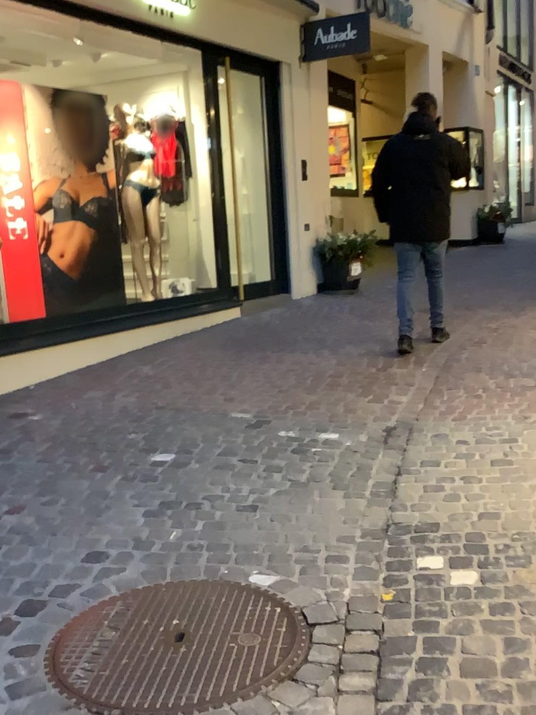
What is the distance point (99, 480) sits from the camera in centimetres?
379

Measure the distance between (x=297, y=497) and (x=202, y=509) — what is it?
1.26 ft

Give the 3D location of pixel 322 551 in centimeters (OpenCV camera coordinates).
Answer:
(19, 66, 303)

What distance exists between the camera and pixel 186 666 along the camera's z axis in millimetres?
2355

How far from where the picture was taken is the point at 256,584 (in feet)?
9.22

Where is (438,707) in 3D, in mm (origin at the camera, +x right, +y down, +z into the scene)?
(406, 835, 2102)

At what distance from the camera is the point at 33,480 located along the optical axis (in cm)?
381

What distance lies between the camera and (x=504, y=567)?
110 inches

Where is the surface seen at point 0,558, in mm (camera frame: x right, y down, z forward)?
(-916, 692, 3056)

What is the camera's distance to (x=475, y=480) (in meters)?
3.59

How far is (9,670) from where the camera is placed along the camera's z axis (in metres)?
2.37

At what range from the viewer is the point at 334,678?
2.27 m

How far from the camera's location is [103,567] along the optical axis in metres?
2.97
